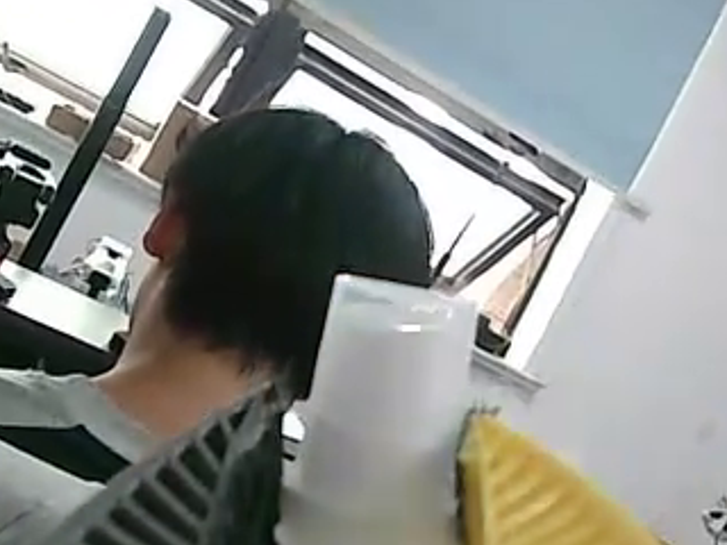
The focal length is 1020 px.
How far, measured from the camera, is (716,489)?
108.87 inches

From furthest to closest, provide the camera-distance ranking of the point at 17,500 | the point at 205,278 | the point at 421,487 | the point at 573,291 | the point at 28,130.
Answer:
the point at 573,291 > the point at 28,130 > the point at 205,278 > the point at 17,500 > the point at 421,487

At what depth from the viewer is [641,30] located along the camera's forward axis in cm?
239.6

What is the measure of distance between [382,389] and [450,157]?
238.7 cm

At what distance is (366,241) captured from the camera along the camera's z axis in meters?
0.633

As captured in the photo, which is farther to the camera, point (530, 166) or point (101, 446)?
point (530, 166)

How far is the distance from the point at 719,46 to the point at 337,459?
2637 mm

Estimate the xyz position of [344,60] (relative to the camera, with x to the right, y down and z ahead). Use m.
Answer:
(-0.044, -0.482, 2.297)

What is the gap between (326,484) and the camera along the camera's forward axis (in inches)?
4.94

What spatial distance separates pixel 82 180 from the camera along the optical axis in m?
1.419

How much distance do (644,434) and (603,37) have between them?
3.373 feet

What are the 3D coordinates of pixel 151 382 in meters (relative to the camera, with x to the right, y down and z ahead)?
(-0.124, 0.064, 0.608)

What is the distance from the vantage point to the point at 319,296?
62.0cm

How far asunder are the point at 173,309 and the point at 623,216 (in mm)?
2081

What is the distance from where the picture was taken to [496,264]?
2616 mm

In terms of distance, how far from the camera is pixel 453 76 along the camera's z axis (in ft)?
7.425

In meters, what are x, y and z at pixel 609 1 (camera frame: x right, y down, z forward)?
(0.575, -0.633, 2.352)

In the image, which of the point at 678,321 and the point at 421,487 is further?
the point at 678,321

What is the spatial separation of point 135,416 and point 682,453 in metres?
2.366

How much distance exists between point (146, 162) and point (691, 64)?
1.324m

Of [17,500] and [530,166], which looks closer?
[17,500]

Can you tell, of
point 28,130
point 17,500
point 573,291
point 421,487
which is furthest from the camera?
point 573,291

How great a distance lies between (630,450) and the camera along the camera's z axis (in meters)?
2.676
